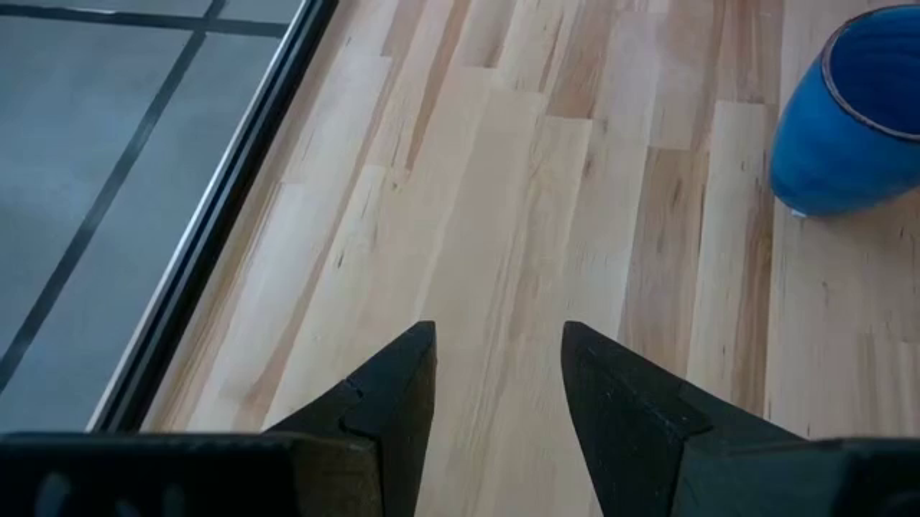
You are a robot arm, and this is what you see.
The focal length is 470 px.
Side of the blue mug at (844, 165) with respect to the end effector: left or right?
It's right for the blue mug at (844, 165).

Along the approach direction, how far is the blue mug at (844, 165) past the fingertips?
Close to 156mm.

